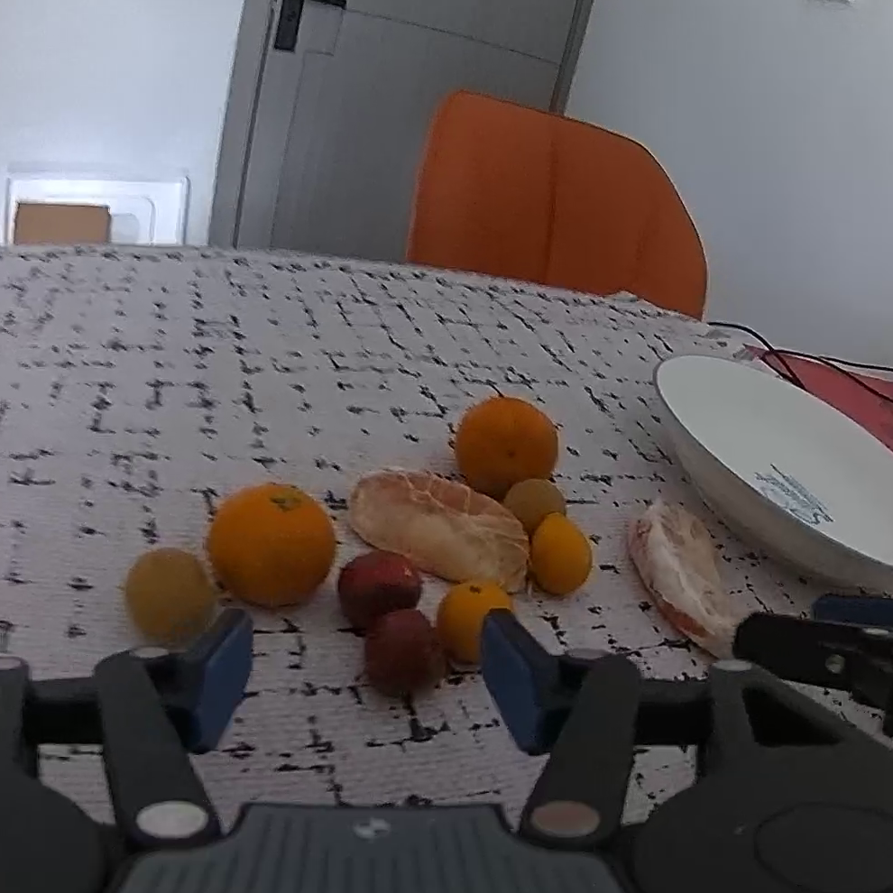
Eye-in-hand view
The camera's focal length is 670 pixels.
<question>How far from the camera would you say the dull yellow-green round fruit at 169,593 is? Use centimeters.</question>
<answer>I'd say 17.7 centimeters.</answer>
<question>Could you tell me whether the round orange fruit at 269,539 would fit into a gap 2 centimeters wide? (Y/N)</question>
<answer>N.</answer>
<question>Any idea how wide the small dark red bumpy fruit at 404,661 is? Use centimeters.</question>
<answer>Looks like 2.1 centimeters.</answer>
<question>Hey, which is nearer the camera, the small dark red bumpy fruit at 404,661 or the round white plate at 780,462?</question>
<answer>Closer: the small dark red bumpy fruit</answer>
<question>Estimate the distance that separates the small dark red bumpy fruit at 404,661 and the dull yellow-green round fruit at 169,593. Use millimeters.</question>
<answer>It comes to 68 millimeters.</answer>
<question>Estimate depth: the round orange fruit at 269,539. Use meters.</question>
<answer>0.194 meters or so.</answer>
